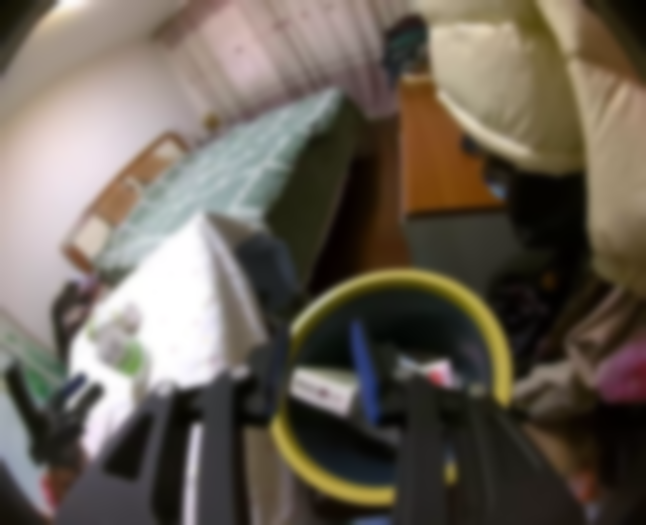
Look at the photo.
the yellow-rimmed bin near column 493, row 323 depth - 17.8cm
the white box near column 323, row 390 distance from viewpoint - 21.9cm
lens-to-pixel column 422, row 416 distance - 5.6cm
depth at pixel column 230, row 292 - 33.6cm
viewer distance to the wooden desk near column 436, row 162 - 55.8cm
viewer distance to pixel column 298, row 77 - 217.9cm
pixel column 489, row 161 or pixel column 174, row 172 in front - Pixel column 489, row 161
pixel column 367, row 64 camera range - 188.4cm
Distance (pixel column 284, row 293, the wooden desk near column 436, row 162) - 53.1cm
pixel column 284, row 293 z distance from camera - 63.8cm
